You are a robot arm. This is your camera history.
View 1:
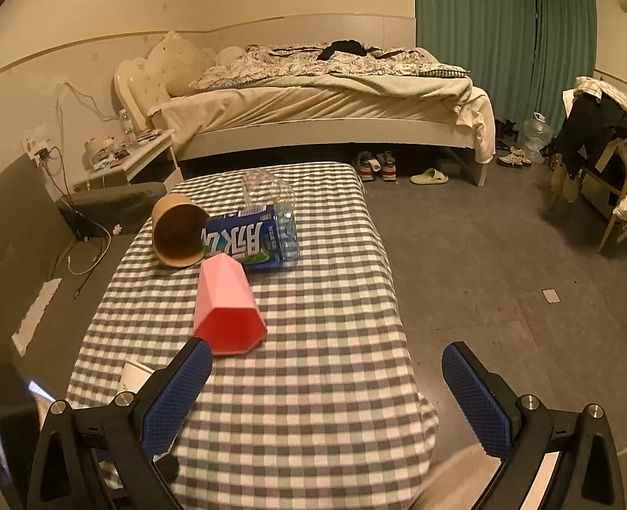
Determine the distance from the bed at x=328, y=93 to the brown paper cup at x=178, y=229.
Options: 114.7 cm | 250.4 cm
114.7 cm

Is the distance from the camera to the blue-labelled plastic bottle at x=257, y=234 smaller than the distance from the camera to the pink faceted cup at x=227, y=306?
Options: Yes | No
No

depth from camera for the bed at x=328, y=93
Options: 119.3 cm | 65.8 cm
119.3 cm

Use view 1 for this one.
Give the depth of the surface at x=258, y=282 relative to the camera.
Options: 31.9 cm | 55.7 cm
31.9 cm

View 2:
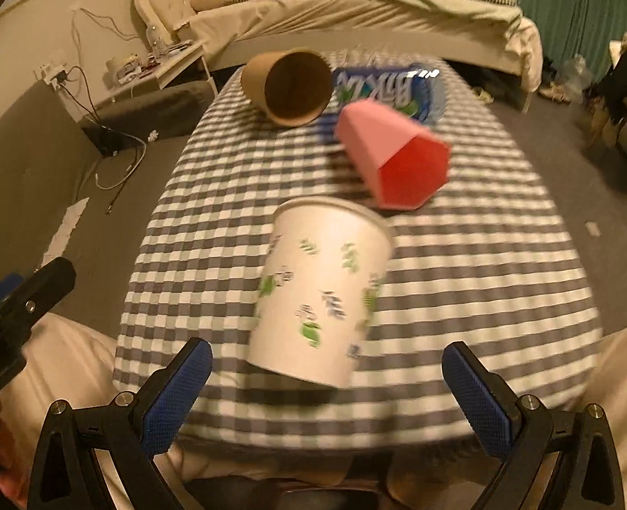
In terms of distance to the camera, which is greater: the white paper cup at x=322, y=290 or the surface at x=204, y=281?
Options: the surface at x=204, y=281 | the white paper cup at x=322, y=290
the surface at x=204, y=281

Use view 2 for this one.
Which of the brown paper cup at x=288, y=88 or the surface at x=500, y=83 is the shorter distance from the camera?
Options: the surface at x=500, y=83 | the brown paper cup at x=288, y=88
the brown paper cup at x=288, y=88

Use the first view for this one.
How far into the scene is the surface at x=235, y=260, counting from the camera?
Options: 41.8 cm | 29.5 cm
29.5 cm

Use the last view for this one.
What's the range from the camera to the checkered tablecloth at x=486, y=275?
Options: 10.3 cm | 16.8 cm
16.8 cm

